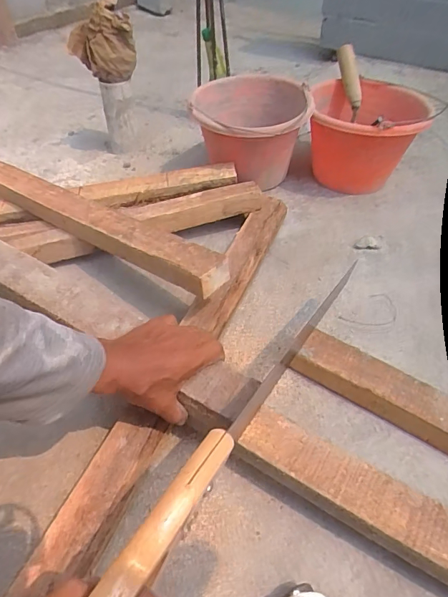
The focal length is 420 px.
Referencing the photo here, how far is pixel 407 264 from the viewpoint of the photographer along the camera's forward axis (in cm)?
77.5

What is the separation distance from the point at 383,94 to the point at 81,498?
3.217 ft

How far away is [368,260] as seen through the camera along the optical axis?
0.768m

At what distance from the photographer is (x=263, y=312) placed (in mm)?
675

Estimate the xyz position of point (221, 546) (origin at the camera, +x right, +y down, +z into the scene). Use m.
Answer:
(-0.003, 0.263, 0.448)

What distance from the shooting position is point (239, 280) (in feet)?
2.230

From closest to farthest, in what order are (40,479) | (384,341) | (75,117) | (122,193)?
(40,479), (384,341), (122,193), (75,117)

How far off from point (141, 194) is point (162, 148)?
1.311 ft

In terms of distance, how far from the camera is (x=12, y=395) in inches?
13.18

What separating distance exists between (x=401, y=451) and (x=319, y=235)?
427 millimetres

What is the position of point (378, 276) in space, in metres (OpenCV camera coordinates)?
(0.273, -0.038, 0.745)

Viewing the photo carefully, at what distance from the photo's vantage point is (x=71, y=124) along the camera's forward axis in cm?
125.7

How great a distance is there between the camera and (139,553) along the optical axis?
258 millimetres

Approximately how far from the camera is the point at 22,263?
1.854 ft

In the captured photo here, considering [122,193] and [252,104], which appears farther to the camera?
[252,104]

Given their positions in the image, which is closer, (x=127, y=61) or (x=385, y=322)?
(x=385, y=322)

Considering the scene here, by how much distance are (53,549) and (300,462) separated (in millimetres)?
256

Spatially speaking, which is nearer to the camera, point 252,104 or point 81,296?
point 81,296

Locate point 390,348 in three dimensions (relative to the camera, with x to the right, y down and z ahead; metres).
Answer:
(0.249, 0.075, 0.633)

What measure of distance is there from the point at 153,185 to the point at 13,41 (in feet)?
4.582

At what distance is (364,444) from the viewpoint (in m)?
0.527

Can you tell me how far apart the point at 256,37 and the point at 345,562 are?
6.857 ft

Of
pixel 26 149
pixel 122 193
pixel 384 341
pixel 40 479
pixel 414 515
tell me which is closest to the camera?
pixel 414 515
